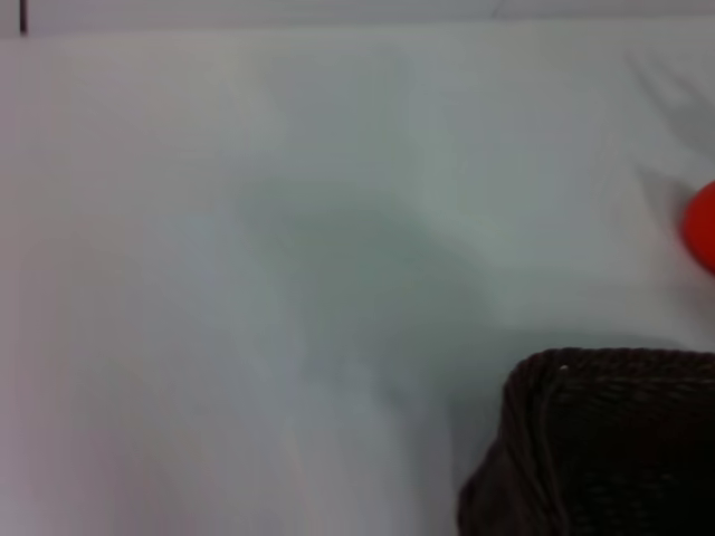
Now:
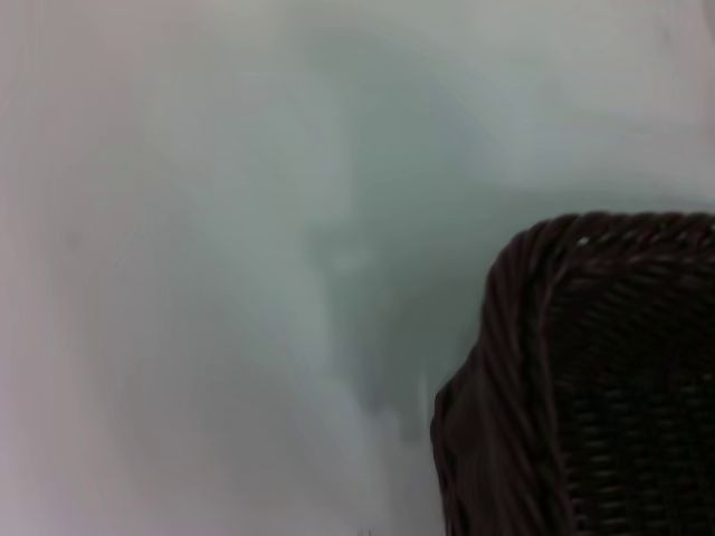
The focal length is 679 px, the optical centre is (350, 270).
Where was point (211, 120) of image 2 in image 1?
[274, 277]
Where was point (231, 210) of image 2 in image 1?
[289, 343]
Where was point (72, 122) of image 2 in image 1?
[176, 279]
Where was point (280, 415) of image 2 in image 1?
[327, 503]
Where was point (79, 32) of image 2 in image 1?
[182, 215]
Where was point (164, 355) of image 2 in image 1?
[241, 453]
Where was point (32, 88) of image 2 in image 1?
[149, 255]
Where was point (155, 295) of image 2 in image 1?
[235, 406]
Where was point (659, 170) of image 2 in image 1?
[608, 317]
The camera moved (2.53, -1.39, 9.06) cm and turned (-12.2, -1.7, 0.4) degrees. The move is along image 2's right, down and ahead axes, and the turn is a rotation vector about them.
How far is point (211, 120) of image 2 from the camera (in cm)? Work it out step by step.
Same point in image 1: (274, 277)
Lens distortion: small
With the camera's turn undone = (274, 277) rotated by (12.2, 1.7, -0.4) degrees = (293, 131)
Parallax in x = 293 - 211 = 82 px
Pixels from centre = 293 - 350 = -57 px
Depth = (focal length · move right - pixels from centre · move ahead) / parallax = (679 · 2.53 - (-57) · 9.06) / 82 = (1717.87 - (-516.42)) / 82 = 2234.29 / 82 = 27.2 cm
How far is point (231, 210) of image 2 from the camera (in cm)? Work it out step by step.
Same point in image 1: (289, 343)
Lens distortion: small
With the camera's turn undone = (289, 343) rotated by (12.2, 1.7, -0.4) degrees = (309, 198)
Parallax in x = 309 - 231 = 78 px
Pixels from centre = 309 - 350 = -41 px
Depth = (focal length · move right - pixels from centre · move ahead) / parallax = (679 · 2.53 - (-41) · 9.06) / 78 = (1717.87 - (-371.46)) / 78 = 2089.33 / 78 = 26.8 cm
